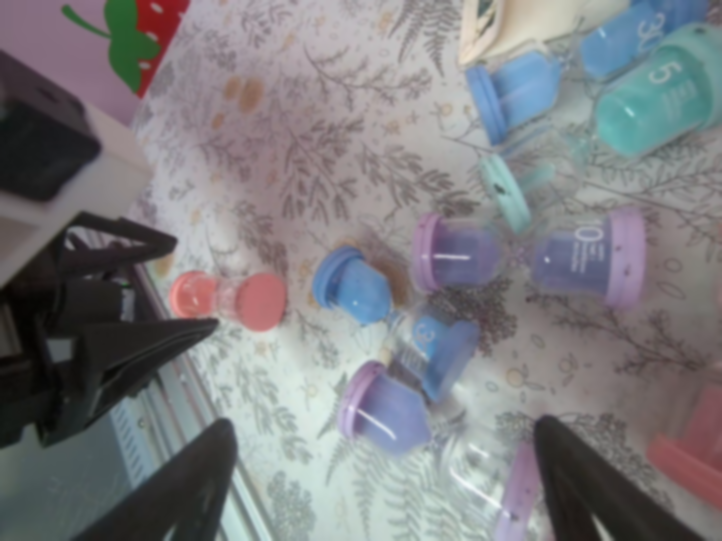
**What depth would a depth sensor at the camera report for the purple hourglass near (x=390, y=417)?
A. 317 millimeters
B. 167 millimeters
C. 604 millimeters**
B

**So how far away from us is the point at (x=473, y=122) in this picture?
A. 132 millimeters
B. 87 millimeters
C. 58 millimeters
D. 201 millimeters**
D

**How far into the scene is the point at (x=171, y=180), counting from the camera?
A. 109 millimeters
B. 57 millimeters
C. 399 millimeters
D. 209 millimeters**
C

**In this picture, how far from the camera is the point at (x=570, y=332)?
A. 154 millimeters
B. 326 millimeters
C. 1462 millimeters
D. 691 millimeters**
A

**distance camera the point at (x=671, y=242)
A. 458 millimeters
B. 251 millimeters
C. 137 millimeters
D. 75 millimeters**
C

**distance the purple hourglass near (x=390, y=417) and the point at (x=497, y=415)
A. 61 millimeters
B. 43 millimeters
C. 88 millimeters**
A

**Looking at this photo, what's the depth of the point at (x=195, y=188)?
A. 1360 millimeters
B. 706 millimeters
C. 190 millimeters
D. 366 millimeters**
D

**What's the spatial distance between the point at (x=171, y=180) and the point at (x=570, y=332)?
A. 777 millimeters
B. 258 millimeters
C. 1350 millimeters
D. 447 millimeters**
D

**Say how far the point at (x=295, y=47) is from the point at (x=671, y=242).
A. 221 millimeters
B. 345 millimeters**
B

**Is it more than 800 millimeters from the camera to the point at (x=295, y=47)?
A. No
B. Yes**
A

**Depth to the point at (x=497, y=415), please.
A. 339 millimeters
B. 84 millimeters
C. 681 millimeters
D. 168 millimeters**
D

